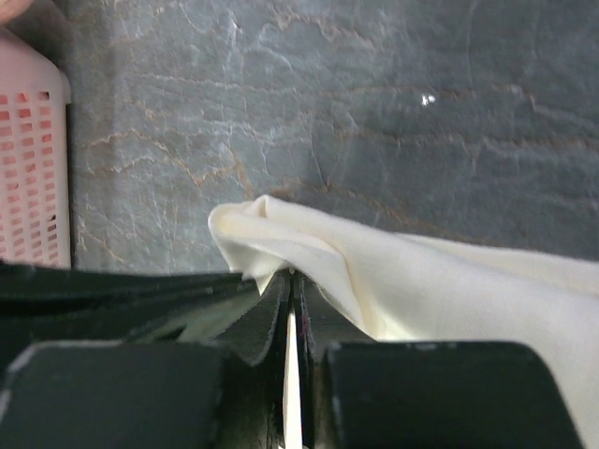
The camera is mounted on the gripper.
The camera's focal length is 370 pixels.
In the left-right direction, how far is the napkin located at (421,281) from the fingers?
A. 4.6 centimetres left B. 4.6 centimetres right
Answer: B
